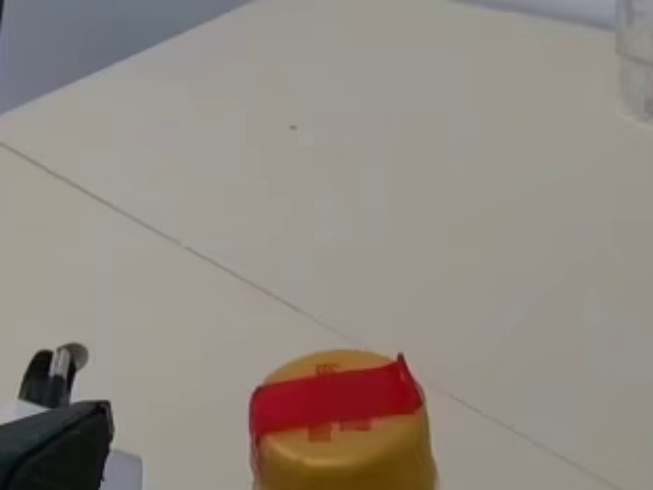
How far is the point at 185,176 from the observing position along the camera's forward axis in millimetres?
564

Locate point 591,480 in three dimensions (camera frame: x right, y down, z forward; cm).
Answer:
(10.4, 9.3, 31.8)

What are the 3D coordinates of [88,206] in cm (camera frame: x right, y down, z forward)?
(-15.8, -2.5, 54.8)

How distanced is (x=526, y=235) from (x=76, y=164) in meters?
0.33

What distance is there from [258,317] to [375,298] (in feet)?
0.20

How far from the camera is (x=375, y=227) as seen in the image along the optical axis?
486 mm

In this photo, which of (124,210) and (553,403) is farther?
(124,210)

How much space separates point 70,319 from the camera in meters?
0.45

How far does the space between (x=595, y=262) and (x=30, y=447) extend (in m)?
0.39

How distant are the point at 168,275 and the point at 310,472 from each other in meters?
0.36

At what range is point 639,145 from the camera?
0.52 metres

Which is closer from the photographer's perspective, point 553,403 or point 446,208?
point 553,403

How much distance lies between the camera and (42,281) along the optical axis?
483 millimetres

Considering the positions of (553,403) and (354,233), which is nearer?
(553,403)

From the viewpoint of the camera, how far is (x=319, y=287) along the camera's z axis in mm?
445

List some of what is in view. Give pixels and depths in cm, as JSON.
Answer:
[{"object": "yellow cap", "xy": [344, 442], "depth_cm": 12.0}]

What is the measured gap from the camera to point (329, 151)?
56.8cm

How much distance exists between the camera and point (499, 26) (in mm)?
702
